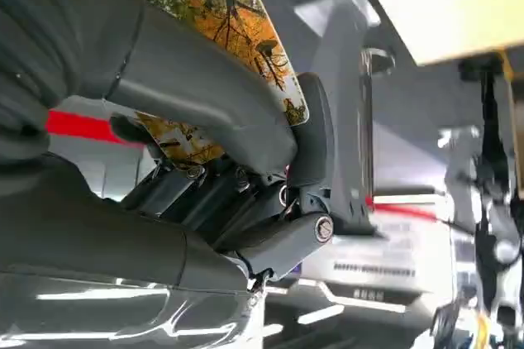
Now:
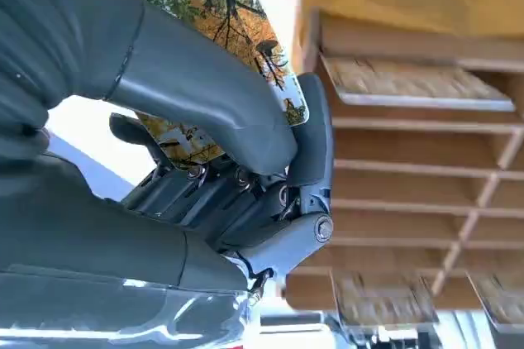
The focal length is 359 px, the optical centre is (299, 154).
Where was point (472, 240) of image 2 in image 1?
out of view
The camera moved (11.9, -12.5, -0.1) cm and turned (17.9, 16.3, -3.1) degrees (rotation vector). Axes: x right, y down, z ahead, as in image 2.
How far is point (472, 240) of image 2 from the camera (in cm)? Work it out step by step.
In image 1: out of view, so can't triangulate
Estimated depth ≈ 21.2 cm
